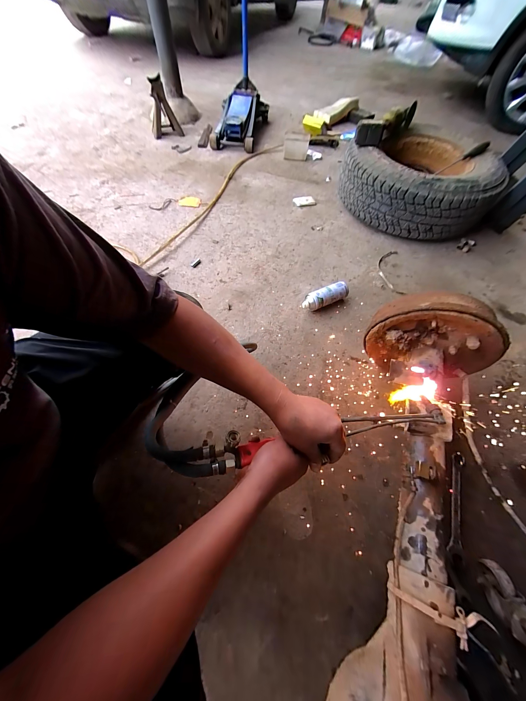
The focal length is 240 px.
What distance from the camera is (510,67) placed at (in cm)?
136.1

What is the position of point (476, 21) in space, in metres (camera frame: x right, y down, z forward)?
(1.155, -1.778, 1.289)

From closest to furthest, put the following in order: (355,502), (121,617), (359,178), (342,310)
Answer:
(121,617)
(355,502)
(342,310)
(359,178)

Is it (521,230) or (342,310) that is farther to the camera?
(521,230)

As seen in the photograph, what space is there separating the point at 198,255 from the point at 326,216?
651 millimetres

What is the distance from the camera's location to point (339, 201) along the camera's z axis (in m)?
1.169

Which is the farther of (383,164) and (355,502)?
(383,164)

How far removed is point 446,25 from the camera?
1444 millimetres

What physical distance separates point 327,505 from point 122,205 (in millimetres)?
1461

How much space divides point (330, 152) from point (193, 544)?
6.169 feet

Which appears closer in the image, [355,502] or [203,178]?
[355,502]

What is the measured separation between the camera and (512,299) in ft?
3.105

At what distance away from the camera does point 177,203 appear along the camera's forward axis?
46.58 inches

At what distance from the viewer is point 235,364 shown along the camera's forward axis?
34.5cm

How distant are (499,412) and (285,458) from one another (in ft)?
2.521

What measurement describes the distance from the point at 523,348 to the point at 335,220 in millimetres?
887

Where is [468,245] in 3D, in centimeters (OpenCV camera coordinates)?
(89.6, -46.1, 104.2)

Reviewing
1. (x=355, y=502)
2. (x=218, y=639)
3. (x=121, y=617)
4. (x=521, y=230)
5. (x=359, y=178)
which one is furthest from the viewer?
(x=521, y=230)

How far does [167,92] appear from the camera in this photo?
1.502 meters

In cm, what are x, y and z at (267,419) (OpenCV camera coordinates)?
(1.3, 20.1, 69.8)

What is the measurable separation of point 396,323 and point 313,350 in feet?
0.913

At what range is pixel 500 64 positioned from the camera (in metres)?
1.374

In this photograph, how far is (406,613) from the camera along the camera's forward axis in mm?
376
